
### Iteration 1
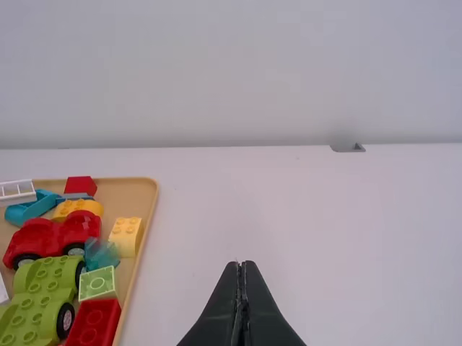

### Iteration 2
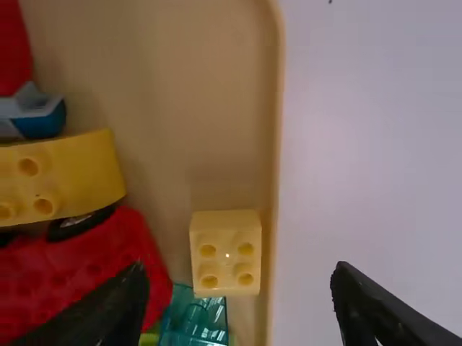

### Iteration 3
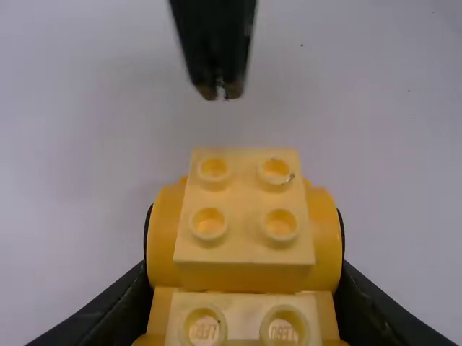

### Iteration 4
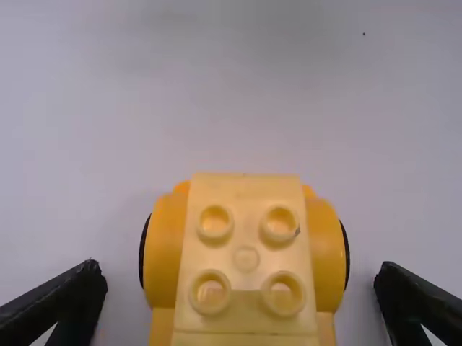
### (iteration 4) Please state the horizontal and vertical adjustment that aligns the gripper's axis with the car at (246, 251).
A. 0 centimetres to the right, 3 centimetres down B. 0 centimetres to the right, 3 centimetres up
B

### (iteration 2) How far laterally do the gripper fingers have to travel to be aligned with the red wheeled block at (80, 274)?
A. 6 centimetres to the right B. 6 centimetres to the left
B

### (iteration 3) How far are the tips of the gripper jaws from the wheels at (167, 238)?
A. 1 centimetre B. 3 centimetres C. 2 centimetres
B

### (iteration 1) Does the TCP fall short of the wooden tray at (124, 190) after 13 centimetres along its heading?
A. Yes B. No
A

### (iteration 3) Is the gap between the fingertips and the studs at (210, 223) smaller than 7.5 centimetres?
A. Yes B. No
A

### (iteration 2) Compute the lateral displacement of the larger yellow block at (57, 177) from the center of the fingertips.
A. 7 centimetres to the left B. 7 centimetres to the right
A

